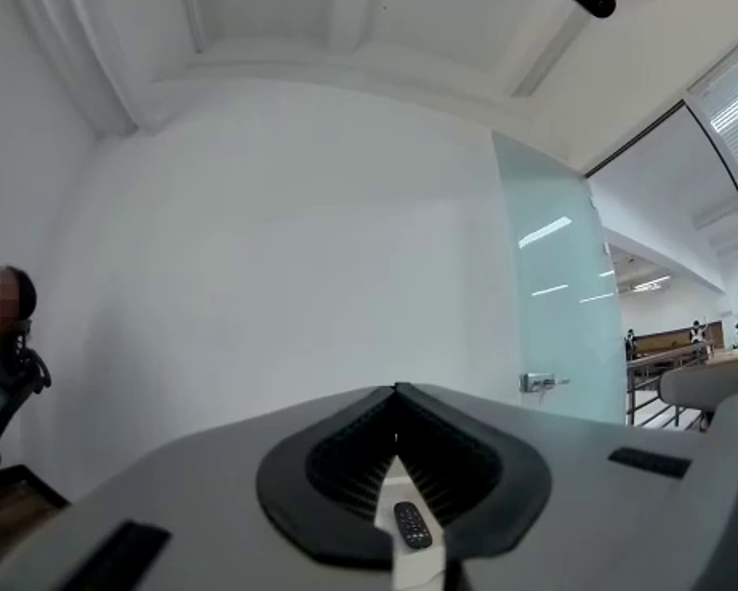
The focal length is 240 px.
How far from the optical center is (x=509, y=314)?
992mm

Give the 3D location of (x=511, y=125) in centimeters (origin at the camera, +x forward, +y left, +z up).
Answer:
(156.3, -121.1, 144.7)

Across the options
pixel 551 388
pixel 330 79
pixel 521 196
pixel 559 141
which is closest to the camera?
pixel 551 388

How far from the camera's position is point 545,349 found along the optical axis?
3.048 ft

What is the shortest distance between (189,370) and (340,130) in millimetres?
1232

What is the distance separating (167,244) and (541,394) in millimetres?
1605

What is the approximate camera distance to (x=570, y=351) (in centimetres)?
94.1

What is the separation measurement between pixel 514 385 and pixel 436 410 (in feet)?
3.62

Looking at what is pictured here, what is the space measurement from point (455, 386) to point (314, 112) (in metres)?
1.46

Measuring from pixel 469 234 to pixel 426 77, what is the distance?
1.51 metres

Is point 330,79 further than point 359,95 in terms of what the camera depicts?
Yes

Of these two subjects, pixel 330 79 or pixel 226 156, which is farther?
pixel 330 79

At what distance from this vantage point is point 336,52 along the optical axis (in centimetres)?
135.4

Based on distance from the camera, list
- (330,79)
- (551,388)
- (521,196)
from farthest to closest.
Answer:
(330,79)
(521,196)
(551,388)

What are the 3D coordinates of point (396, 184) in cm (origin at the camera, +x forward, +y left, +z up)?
(102.7, -12.0, 50.5)

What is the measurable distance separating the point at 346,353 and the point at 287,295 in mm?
298

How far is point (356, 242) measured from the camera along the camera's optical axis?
94.6cm

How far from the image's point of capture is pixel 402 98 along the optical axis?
4.577 feet

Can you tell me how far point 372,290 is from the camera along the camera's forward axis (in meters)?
0.92

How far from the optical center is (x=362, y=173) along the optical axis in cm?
101.3

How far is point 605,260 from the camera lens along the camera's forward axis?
1.09m

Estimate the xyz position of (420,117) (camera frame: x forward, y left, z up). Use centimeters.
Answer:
(114.7, -28.1, 101.7)
